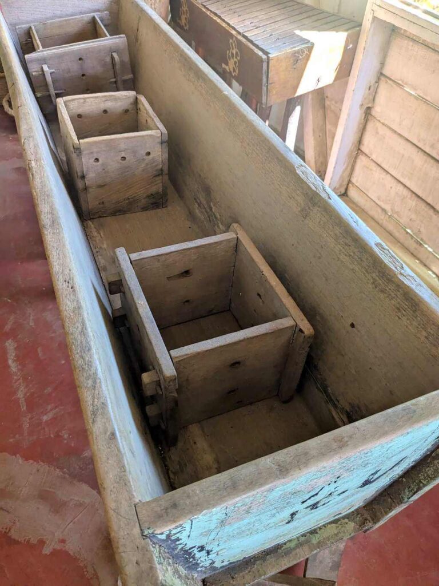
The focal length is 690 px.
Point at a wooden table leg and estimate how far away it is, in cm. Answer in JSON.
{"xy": [291, 122], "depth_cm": 257.4}
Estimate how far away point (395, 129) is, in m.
2.272
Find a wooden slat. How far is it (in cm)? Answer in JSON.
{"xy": [231, 369], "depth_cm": 138.7}
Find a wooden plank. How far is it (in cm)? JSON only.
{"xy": [150, 341], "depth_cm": 132.2}
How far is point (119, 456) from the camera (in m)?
1.019
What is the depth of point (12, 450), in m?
1.629
